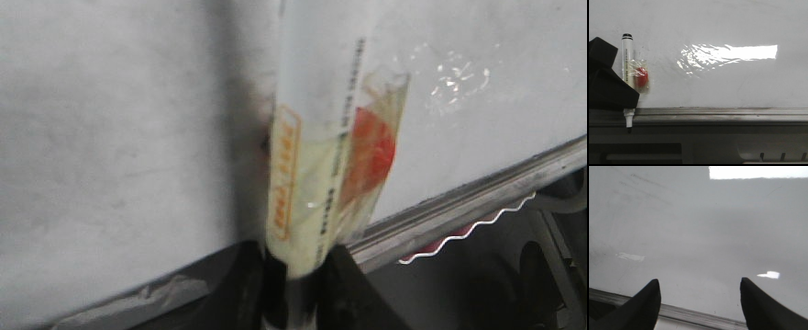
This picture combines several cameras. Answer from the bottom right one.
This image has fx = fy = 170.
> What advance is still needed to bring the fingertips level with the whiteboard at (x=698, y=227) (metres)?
0.173 metres
